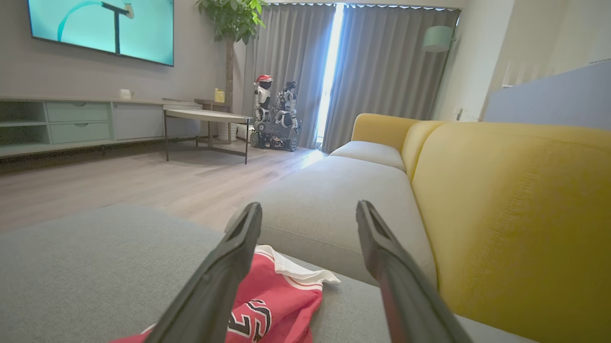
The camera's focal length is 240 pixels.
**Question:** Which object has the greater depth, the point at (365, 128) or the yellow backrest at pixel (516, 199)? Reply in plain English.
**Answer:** the point at (365, 128)

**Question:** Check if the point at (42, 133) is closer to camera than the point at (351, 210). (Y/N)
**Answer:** N

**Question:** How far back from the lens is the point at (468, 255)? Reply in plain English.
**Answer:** The point at (468, 255) sits about 46.4 cm away.

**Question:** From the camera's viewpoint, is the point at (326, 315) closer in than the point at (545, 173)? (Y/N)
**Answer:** Y

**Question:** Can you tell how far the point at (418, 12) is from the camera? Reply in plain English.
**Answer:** About 294.5 cm from the camera.

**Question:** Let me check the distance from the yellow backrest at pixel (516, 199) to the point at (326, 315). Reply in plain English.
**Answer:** The distance is about 37.0 cm.

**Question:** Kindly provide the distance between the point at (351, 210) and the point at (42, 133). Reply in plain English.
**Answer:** Looks like 213.7 cm.

